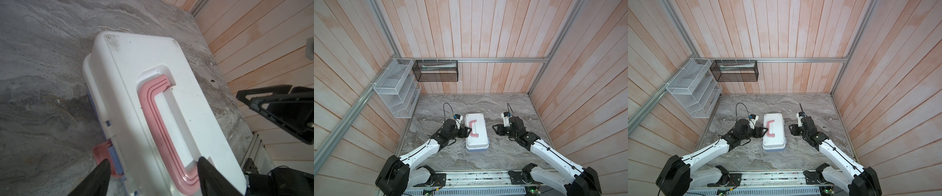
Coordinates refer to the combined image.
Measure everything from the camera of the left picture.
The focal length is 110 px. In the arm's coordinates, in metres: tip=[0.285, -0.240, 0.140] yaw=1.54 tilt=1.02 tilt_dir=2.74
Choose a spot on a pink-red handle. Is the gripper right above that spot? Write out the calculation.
Pink-red handle: pixel (153, 108)
Spot straight below the gripper: (148, 164)
Gap right in the picture ≈ 0.001 m
Gap up in the picture ≈ 0.049 m
Picture right, in the arm's axes = (cos(yaw), sin(yaw)) = (cos(1.54), sin(1.54)) = (0.031, 1.000)
Picture up, in the arm's axes = (-sin(yaw), cos(yaw)) = (-1.000, 0.031)
Move = gap right · picture right + gap up · picture up = 0.001 · (0.031, 1.000) + 0.049 · (-1.000, 0.031) = (-0.049, 0.003) m
Target = tip + move = (0.285, -0.240) + (-0.049, 0.003) = (0.236, -0.237) m
Distance to move = √((-0.049)² + 0.003²) = 0.049 m
Lined up (within 0.02 m)? 0.049 ≥ 0.02, so no
